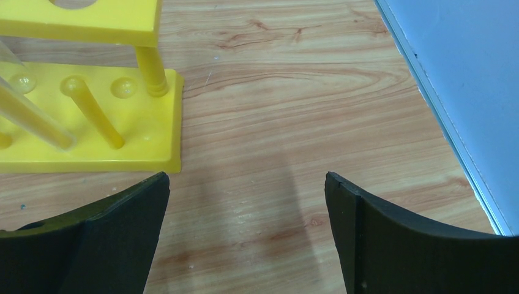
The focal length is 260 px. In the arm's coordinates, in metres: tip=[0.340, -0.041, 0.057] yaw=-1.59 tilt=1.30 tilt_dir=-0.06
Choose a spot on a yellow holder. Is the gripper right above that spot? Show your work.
Yellow holder: pixel (94, 120)
Going straight down, the gripper lands at: (239, 196)
Gap right in the picture ~ -0.084 m
Gap up in the picture ~ 0.025 m
Picture right, in the arm's axes = (cos(yaw), sin(yaw)) = (cos(-1.59), sin(-1.59)) = (-0.019, -1.000)
Picture up, in the arm's axes = (-sin(yaw), cos(yaw)) = (1.000, -0.019)
Move = gap right * picture right + gap up * picture up = -0.084 * (-0.019, -1.000) + 0.025 * (1.000, -0.019) = (0.027, 0.084) m
Target = tip + move = (0.340, -0.041) + (0.027, 0.084) = (0.367, 0.043) m
Distance to move = sqrt(0.027**2 + 0.084**2) = 0.088 m
Lined up (within 0.02 m)? 0.088 >= 0.02, so no
